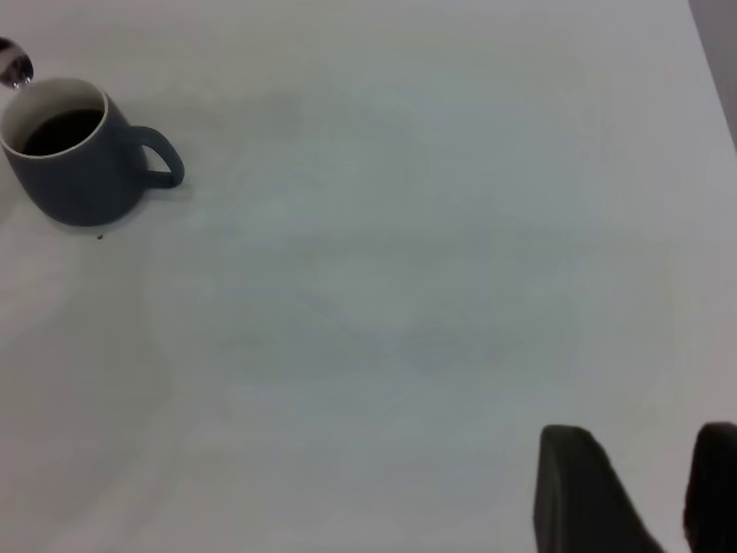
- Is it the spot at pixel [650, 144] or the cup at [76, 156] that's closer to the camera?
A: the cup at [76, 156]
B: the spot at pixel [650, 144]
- A
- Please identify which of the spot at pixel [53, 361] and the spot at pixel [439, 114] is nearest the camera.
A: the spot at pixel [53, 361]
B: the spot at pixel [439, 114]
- A
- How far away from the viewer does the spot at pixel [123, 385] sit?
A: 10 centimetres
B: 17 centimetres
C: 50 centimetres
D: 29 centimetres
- C
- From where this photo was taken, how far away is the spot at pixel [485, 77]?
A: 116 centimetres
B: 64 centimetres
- B
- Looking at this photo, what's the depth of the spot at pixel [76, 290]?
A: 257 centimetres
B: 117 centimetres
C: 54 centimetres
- C
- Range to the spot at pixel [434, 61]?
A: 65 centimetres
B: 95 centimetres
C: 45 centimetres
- A
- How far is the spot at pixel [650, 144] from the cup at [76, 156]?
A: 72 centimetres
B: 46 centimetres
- B
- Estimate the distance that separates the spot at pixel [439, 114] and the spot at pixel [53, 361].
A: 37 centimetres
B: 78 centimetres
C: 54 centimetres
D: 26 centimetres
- A
